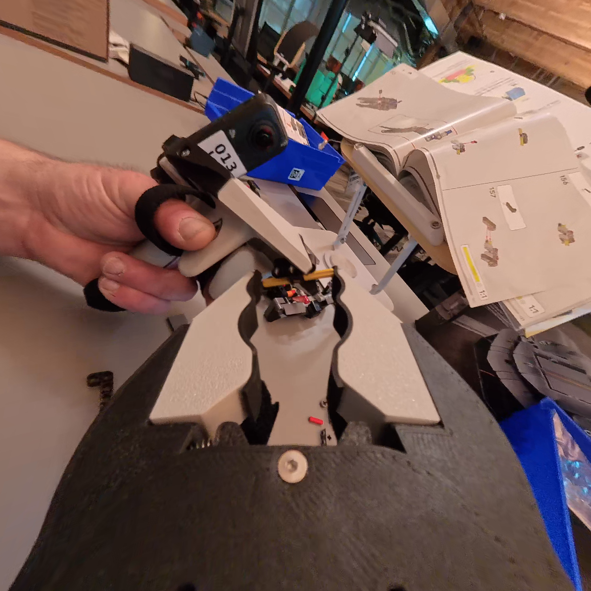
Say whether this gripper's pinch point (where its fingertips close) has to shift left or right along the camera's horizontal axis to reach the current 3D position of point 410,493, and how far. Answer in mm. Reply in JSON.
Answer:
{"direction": "right", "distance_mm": 21}

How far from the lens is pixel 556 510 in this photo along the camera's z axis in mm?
205

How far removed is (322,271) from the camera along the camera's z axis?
13.2cm

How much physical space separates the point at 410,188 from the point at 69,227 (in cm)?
36.3

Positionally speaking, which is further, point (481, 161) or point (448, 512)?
point (481, 161)

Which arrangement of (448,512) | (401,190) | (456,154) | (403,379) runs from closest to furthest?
(448,512) < (403,379) < (456,154) < (401,190)

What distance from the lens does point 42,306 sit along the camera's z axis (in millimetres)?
197

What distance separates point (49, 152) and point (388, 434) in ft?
1.477

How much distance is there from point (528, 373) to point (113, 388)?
1.629ft

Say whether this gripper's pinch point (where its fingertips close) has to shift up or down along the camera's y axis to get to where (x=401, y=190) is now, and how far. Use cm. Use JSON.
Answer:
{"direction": "up", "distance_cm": 12.4}

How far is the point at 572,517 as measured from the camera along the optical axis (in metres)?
0.287

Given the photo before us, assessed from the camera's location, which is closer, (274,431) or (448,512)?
(448,512)

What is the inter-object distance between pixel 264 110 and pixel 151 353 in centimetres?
22.2

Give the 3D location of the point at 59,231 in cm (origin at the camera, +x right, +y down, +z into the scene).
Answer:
(-15.0, -4.1, 15.7)

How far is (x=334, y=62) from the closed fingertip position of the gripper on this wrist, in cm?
616.0

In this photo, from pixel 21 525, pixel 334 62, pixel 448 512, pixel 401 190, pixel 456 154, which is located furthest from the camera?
pixel 334 62

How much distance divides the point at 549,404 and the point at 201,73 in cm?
114.2

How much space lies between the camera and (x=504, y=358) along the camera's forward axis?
1.207 ft

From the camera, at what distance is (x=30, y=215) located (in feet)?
0.505

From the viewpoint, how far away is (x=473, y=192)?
28.0 centimetres

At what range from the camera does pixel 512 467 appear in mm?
53

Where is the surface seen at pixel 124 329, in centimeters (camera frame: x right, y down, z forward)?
(-15.0, 3.0, 21.7)

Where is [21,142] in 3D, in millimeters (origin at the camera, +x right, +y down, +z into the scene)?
(-318, -177, 288)

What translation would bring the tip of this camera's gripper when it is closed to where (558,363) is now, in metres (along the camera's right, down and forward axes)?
(0.348, 0.105, 0.176)

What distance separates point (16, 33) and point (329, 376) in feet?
2.478

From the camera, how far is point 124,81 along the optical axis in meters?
0.517

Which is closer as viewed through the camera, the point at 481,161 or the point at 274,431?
the point at 274,431
